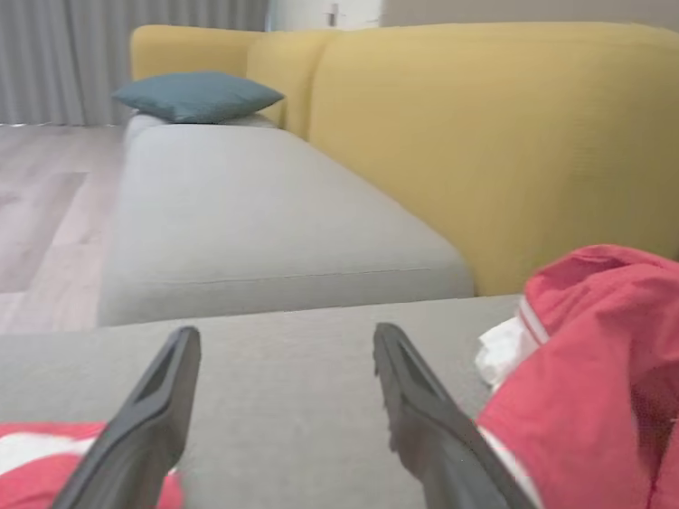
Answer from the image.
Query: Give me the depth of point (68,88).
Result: 308 cm
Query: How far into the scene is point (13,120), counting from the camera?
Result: 301 cm
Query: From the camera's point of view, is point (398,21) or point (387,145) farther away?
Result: point (398,21)
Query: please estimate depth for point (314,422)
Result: 29 cm
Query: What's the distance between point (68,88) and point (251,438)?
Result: 365 cm
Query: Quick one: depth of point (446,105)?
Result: 87 cm
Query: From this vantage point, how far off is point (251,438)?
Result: 27 cm
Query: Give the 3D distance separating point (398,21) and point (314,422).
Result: 167 cm
